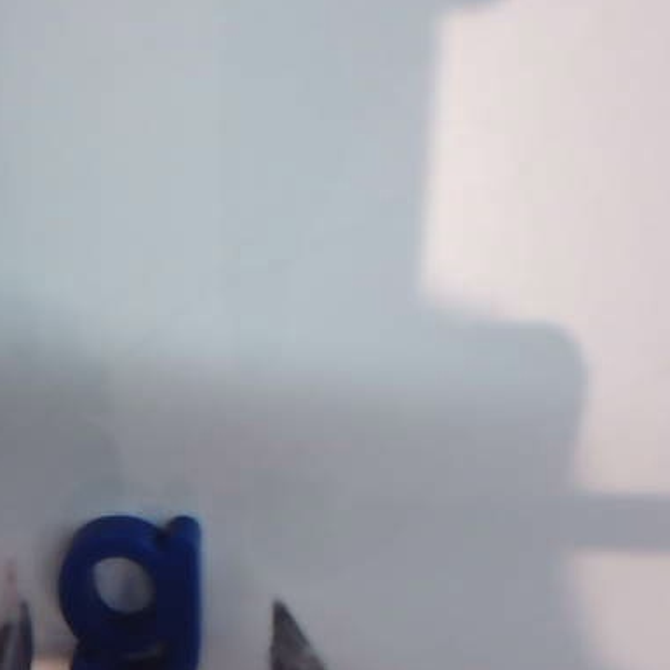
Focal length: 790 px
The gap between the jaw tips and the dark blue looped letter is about 4.2cm.
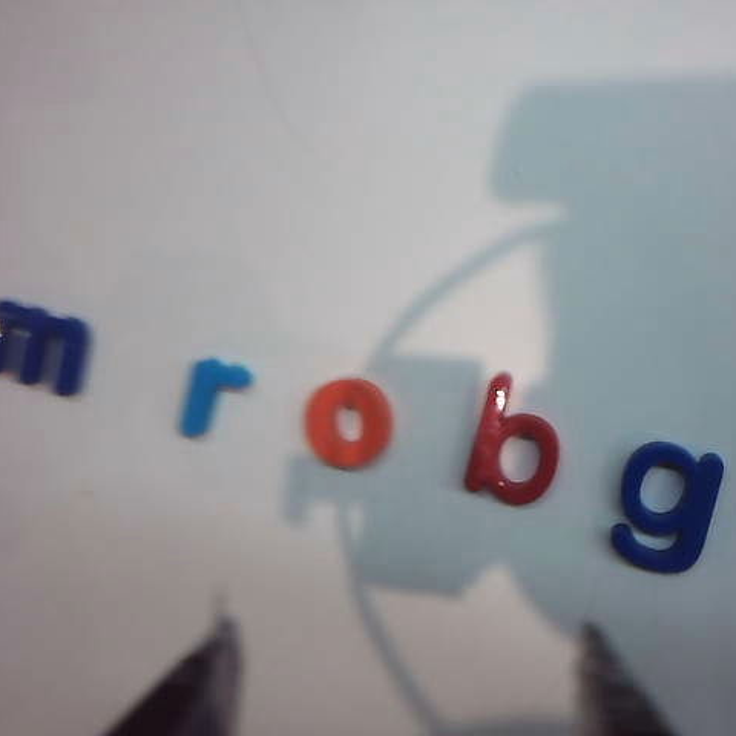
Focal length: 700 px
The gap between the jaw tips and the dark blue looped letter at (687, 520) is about 10.0cm.
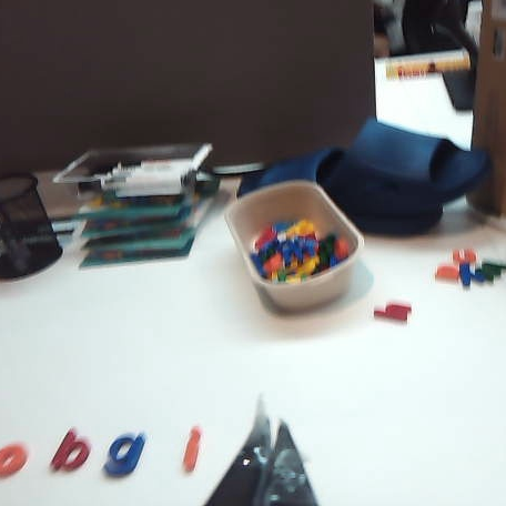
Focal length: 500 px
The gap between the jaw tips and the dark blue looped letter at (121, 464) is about 31.1cm.
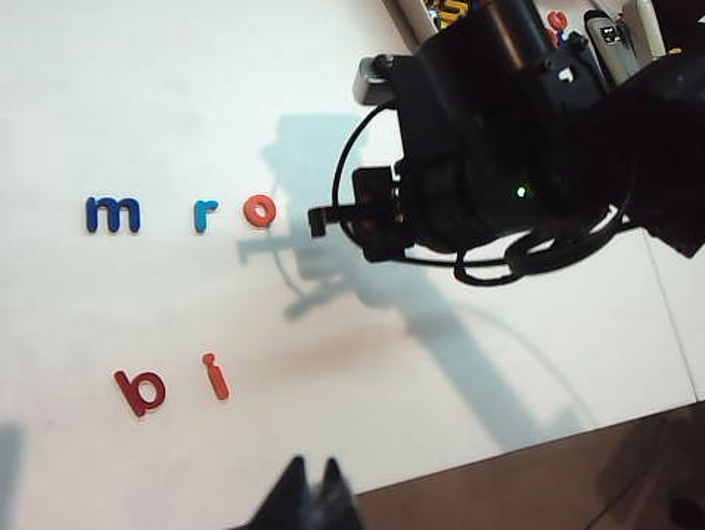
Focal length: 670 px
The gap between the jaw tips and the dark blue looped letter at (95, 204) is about 40.2cm.
